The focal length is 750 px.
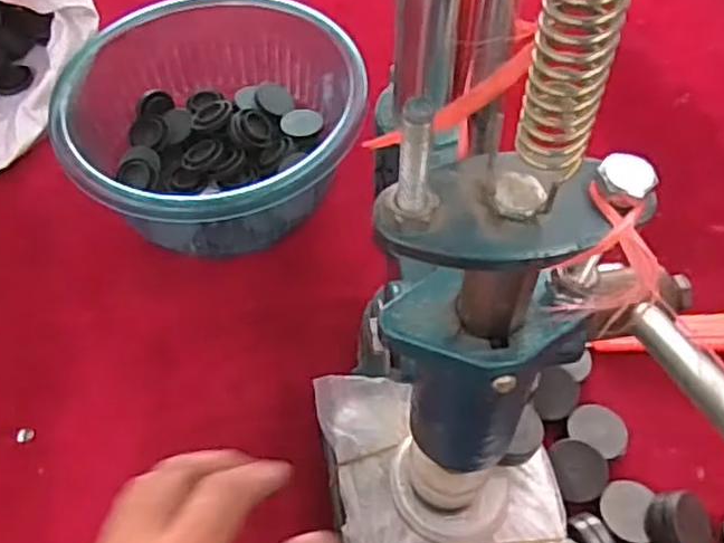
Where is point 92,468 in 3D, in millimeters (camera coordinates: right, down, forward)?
(-162, 118, 436)

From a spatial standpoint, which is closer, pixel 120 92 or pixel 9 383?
pixel 9 383

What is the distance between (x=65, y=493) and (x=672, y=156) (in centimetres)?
48.6

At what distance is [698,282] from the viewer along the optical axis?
52.0cm

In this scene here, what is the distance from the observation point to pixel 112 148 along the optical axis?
1.841 feet

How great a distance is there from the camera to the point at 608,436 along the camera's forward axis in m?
0.43

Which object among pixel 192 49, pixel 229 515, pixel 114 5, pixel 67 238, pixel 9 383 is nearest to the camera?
pixel 229 515

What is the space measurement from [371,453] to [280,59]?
32.4cm

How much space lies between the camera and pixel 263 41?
582 mm

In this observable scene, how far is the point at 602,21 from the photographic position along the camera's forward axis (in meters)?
0.15

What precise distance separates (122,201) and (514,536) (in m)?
0.29

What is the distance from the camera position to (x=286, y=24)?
1.838ft

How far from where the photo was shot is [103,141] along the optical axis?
556 mm

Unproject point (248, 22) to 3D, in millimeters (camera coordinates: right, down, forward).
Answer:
(-90, -198, 583)

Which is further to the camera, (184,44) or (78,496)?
(184,44)

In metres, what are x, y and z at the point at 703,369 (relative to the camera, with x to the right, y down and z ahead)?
(0.112, 0.032, 0.259)

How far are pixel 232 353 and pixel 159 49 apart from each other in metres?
0.25

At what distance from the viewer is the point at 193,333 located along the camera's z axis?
49.5 centimetres

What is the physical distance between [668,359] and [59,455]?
1.130ft

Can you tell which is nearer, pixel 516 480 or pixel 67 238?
pixel 516 480

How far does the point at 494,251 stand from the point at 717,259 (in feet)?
1.27

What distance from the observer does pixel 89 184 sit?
45.1 cm

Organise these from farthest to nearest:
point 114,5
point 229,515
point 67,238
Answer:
1. point 114,5
2. point 67,238
3. point 229,515
